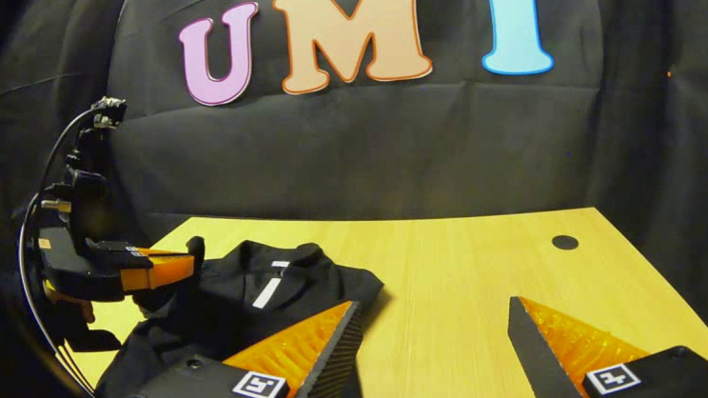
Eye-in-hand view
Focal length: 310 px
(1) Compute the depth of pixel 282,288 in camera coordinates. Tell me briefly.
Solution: About 21.1 in from the camera.
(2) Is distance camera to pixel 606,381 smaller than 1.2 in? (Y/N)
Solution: N
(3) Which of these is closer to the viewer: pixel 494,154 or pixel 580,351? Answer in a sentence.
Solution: Pixel 580,351 is in front.
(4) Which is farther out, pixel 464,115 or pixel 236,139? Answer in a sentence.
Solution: Pixel 236,139 is the farther one.
